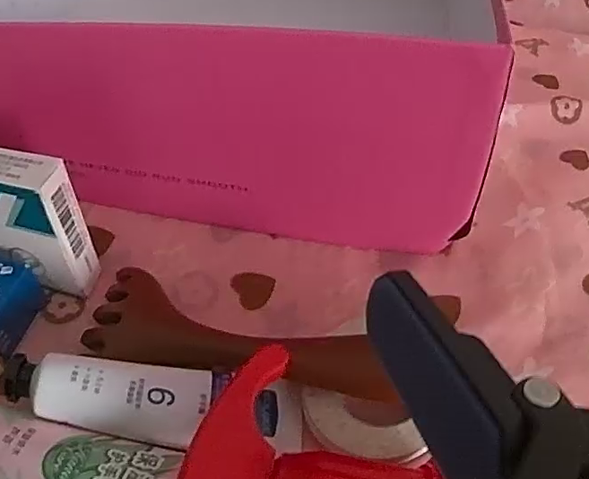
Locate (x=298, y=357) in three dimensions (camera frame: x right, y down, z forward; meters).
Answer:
(0.003, 0.039, 0.183)

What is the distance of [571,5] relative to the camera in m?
0.36

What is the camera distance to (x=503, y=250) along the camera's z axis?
0.766ft

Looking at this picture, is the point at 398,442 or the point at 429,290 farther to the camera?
the point at 429,290

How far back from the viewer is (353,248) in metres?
0.24

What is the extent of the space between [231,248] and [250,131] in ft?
0.21

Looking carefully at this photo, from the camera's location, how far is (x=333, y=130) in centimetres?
19.0

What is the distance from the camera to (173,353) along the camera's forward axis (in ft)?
0.63

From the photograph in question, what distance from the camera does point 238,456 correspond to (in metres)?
0.15

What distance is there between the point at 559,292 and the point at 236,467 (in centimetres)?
15.0

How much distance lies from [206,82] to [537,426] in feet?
0.50

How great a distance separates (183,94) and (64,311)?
10.7cm

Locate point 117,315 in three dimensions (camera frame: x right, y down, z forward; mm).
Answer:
(-67, 31, 207)

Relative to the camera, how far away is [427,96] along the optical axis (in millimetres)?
171

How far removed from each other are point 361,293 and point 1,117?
0.18m

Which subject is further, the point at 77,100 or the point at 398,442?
the point at 77,100

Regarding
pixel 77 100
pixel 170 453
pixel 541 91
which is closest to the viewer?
pixel 170 453

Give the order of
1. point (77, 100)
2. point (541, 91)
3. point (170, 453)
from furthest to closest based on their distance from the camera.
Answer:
point (541, 91) → point (77, 100) → point (170, 453)

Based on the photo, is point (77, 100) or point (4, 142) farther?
point (4, 142)

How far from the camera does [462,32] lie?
0.860 feet

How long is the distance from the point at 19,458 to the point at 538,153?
26.4 cm

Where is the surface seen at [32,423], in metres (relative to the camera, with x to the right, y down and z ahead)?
(-0.081, 0.066, 0.163)

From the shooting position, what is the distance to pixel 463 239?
0.24 meters
